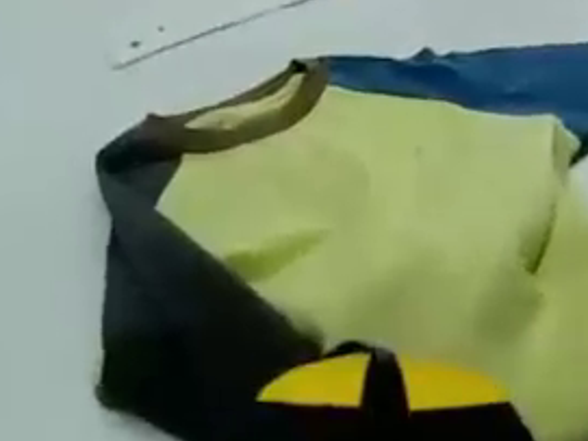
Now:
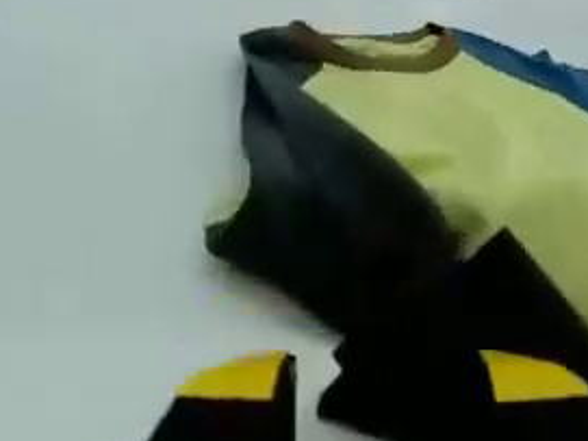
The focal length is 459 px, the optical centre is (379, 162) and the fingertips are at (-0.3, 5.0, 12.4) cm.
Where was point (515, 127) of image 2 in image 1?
[387, 166]
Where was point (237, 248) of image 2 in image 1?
[116, 398]
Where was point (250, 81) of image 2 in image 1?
[108, 207]
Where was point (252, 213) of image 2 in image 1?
[112, 372]
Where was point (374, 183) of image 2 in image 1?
[214, 310]
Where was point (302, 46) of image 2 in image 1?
[159, 143]
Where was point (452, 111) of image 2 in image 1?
[319, 168]
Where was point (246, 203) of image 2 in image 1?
[105, 357]
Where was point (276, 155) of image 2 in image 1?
[123, 305]
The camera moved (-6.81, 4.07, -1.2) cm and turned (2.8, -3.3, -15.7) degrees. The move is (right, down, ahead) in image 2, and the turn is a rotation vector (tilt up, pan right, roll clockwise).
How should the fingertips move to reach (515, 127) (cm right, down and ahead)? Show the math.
Match in image 1: (387, 166)
Lens distortion: small
With the camera's turn undone = (387, 166) rotated by (-2.8, 3.3, 15.7) degrees = (409, 194)
Shift in x = 409 - 515 = -106 px
Pixels from centre = 409 - 379 = 30 px
Depth = (focal length * move right - pixels from centre * move ahead) / shift = (459 * (-6.81) - 30 * (-1.2)) / (-106) = (-3125.79 - (-36)) / (-106) = -3089.79 / (-106) = 29.1 cm
Right of the camera ~ 8.9 cm
Down from the camera ~ -2.4 cm
From the fingertips = (right, down, depth) - fingertips = (8.9, -2.4, 29.1) - (-0.3, 5.0, 12.4) = (9.2, -7.4, 16.7) cm
Between the fingers? no
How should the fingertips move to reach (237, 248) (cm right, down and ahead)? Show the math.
Match in image 1: (116, 398)
Lens distortion: too large to triangulate
Depth ~ 16.4 cm
Right of the camera ~ -5.3 cm
Down from the camera ~ 3.2 cm
From the fingertips = (right, down, depth) - fingertips = (-5.3, 3.2, 16.4) - (-0.3, 5.0, 12.4) = (-5.0, -1.8, 4.0) cm
Between the fingers? no
